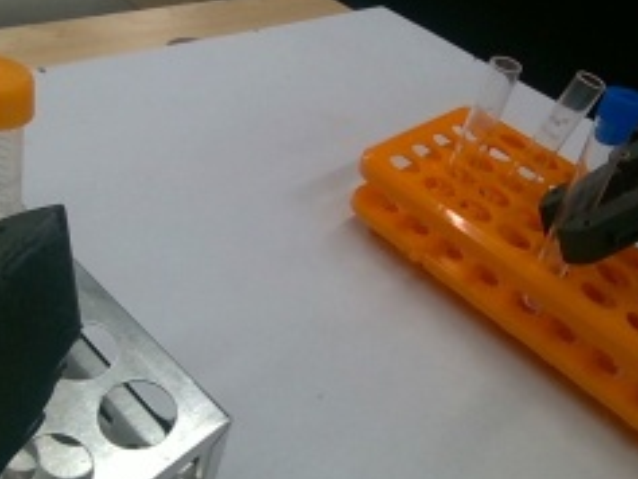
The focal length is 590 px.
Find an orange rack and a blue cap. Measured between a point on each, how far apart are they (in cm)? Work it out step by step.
Orange rack: at (453, 216), depth: about 28.5 cm
Blue cap: at (623, 100), depth: about 22.3 cm
Offset across the image: about 6.6 cm
Depth offset = 28.5 - 22.3 = 6.2 cm
Straight-line distance = sqrt(offset across the image^2 + depth offset^2) = sqrt(6.6^2 + 6.2^2) = 9.1 cm
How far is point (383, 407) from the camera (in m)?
0.25
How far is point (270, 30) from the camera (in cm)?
52.7
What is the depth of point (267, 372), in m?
0.25
